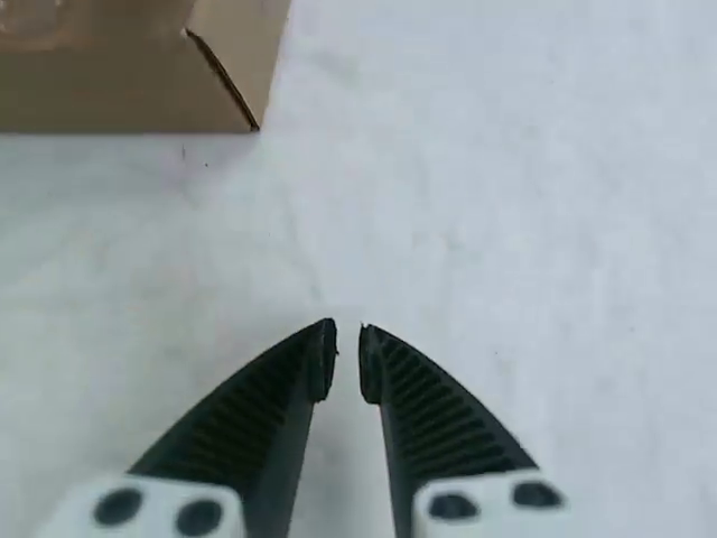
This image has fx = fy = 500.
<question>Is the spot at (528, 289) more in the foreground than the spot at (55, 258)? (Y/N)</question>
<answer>Y</answer>
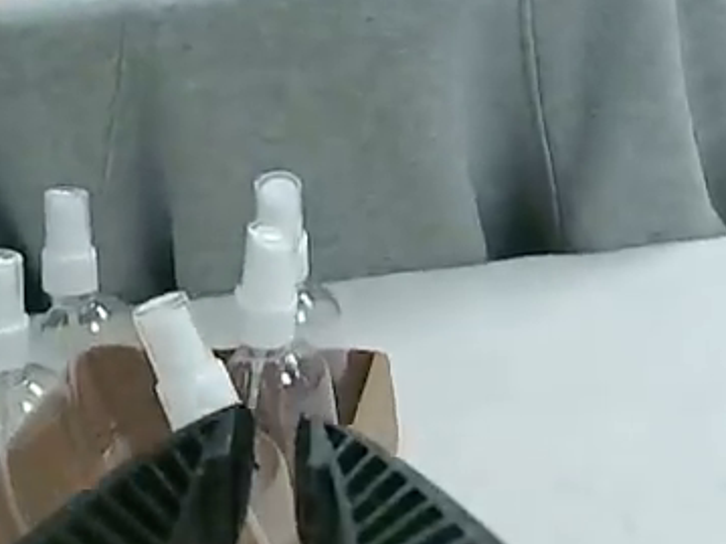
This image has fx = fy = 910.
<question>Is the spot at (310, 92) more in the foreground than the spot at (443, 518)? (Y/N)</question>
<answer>N</answer>
